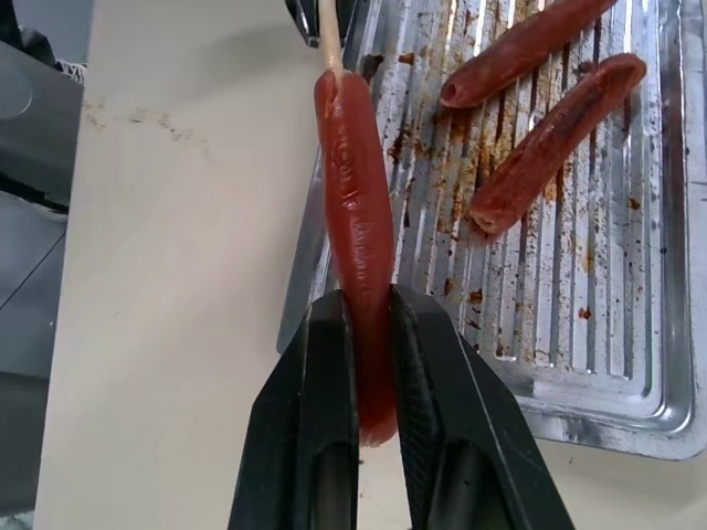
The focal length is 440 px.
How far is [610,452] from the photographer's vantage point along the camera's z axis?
0.15 meters

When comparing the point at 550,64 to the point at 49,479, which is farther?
the point at 550,64

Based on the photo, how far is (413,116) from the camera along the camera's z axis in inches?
6.80

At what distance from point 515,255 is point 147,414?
14.0 centimetres

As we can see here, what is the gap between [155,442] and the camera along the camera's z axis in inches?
5.52

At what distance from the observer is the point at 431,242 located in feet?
0.53

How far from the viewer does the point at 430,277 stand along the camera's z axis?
15.9cm

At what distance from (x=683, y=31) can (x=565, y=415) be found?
165 millimetres

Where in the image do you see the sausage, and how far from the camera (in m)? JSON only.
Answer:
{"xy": [357, 220], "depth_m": 0.093}

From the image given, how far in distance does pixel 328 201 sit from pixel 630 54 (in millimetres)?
152

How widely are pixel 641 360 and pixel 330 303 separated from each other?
12.8 centimetres

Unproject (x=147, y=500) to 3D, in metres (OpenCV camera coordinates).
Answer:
(-0.063, 0.075, 0.136)

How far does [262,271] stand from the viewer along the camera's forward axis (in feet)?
0.52

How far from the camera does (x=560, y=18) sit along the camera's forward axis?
169mm

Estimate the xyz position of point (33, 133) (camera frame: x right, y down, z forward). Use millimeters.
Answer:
(-230, -97, 317)

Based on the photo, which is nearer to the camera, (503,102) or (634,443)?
(634,443)

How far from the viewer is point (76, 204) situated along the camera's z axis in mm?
159

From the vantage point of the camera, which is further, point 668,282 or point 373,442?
point 668,282
